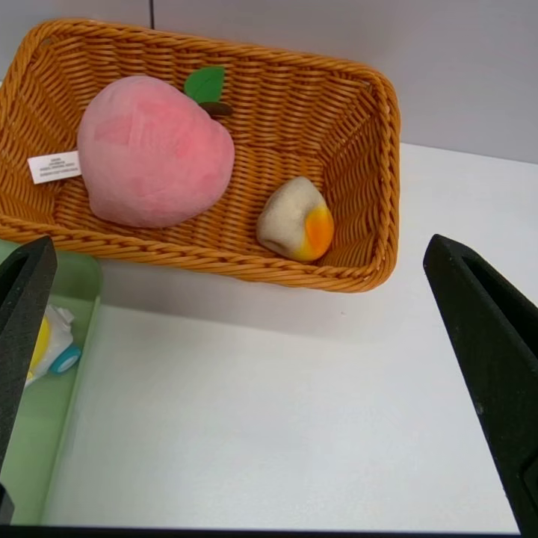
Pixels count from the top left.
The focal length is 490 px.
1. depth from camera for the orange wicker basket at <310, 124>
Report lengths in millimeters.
roughly 422 mm
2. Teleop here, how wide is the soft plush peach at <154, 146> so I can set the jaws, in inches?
roughly 4.6 in
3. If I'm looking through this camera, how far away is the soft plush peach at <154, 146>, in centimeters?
roughly 33.5 cm
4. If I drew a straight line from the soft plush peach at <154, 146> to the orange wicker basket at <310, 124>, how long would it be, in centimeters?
roughly 16.0 cm
